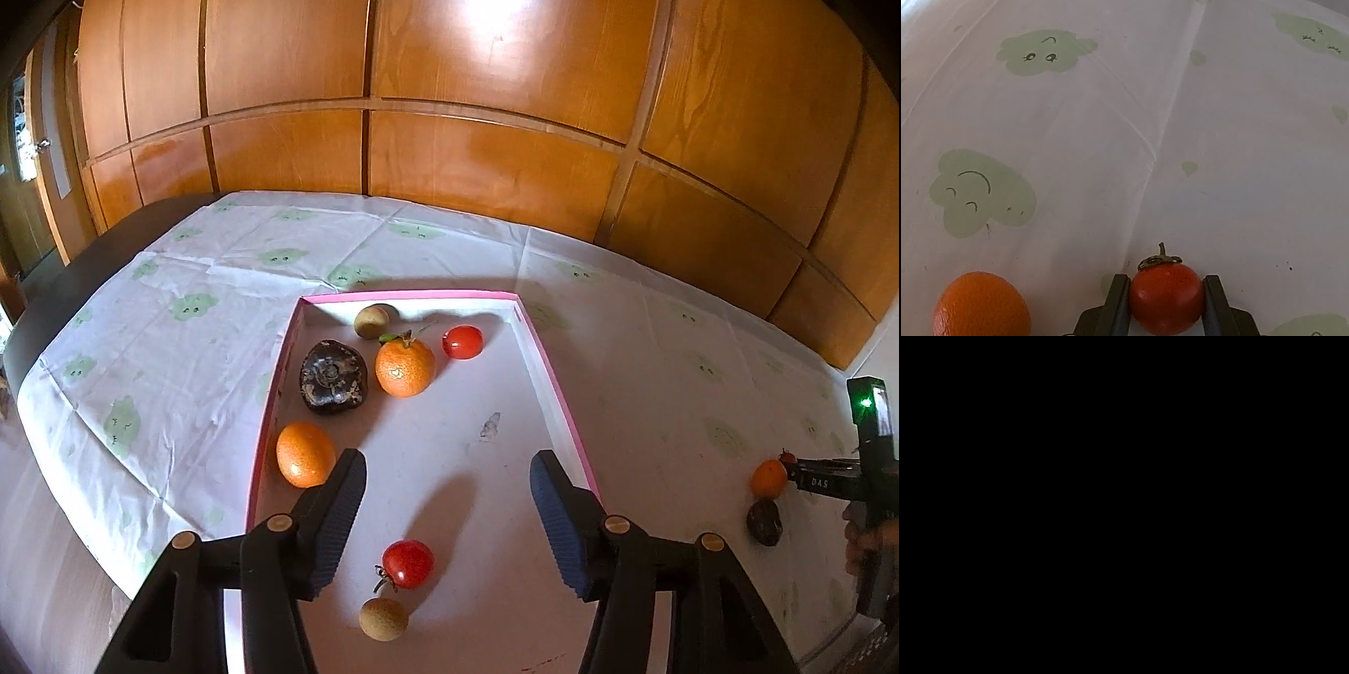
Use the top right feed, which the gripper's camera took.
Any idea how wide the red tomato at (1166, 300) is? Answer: 30 mm
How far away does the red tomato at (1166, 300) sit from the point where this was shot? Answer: 106 mm
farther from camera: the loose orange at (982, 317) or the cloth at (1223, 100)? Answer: the cloth
